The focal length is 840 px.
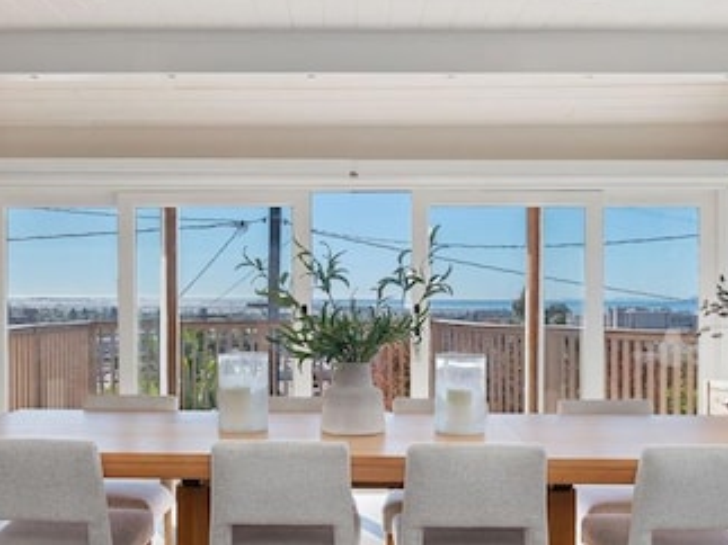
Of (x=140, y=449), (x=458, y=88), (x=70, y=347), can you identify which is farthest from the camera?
(x=70, y=347)

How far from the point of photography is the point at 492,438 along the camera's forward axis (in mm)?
2892

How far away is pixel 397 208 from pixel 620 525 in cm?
294

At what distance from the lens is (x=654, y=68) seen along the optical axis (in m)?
3.56

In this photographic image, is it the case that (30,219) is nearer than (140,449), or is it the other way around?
(140,449)

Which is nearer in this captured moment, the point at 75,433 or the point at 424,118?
the point at 75,433

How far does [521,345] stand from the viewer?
5.29 m

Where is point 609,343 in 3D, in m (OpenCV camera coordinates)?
(1.56, 0.45, 5.27)

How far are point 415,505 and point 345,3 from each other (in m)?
1.91

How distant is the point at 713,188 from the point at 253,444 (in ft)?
12.7

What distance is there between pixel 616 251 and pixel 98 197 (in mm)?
3335

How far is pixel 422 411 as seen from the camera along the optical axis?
3.60m

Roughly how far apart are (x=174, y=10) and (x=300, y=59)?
0.54m

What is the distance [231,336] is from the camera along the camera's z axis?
5.38 meters

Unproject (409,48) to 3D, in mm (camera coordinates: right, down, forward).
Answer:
(192, -944, 3554)

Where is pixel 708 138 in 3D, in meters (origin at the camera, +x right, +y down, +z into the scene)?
(2.16, -0.84, 5.19)

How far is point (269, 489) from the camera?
2510mm

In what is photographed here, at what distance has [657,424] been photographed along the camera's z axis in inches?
125

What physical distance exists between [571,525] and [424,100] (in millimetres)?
2777

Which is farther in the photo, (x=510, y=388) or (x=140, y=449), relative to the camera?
(x=510, y=388)

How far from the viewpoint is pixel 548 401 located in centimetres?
527

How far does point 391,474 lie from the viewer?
2.59 m

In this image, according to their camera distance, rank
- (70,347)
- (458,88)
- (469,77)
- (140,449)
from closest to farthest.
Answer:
1. (140,449)
2. (469,77)
3. (458,88)
4. (70,347)
